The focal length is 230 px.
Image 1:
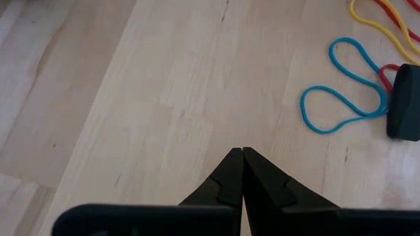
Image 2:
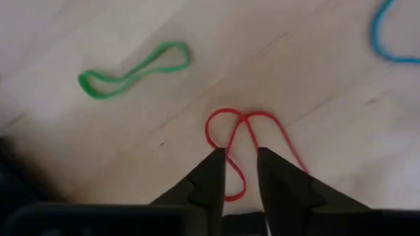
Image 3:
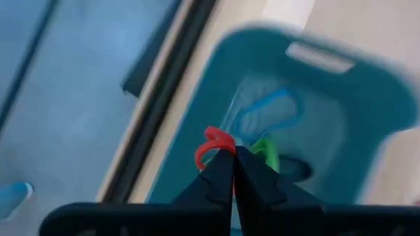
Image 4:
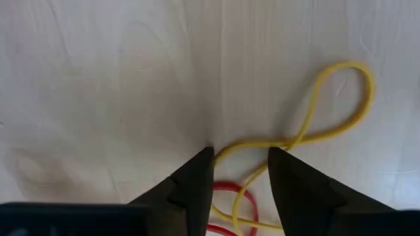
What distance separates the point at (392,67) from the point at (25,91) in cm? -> 13.4 centimeters.
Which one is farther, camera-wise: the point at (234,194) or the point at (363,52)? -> The point at (234,194).
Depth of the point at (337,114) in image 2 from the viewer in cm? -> 13.3 centimeters.
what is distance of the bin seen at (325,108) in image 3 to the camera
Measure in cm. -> 21.4 centimeters.
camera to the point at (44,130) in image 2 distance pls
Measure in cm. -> 17.1 centimeters.
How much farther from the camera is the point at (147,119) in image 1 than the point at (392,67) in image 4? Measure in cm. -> 9.3 centimeters.
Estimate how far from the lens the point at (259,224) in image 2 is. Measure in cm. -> 15.7 centimeters.
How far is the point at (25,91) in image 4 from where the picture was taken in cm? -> 8.4 centimeters.
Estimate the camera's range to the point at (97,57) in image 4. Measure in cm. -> 8.0 centimeters.
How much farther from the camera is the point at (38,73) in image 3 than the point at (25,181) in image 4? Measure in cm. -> 125.5 centimeters.
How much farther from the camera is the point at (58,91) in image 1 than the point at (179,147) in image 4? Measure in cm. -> 8.1 centimeters.
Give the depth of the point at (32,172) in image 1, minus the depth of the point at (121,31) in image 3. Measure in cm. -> -109.1 centimeters.
